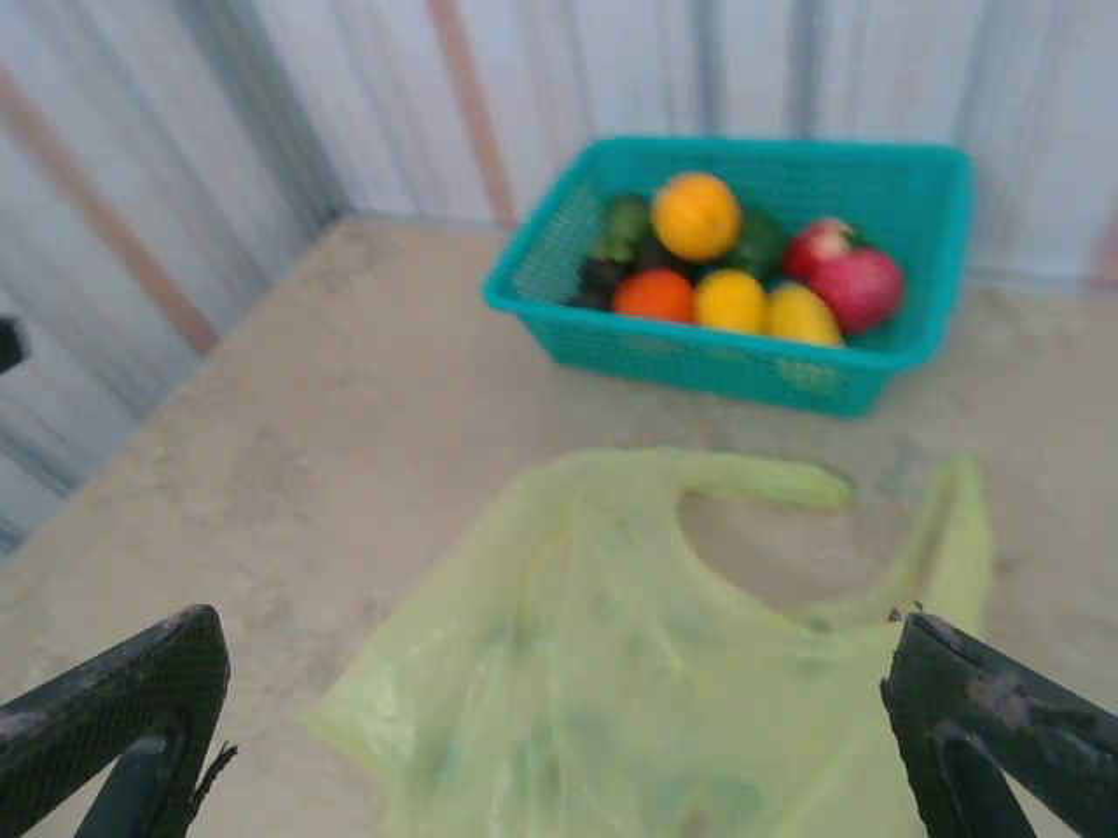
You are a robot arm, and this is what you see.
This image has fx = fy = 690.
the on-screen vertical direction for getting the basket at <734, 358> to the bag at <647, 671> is down
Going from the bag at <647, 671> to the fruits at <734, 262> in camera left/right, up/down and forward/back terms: 10 cm to the right, 30 cm up and 17 cm forward.
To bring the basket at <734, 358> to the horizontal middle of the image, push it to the left.
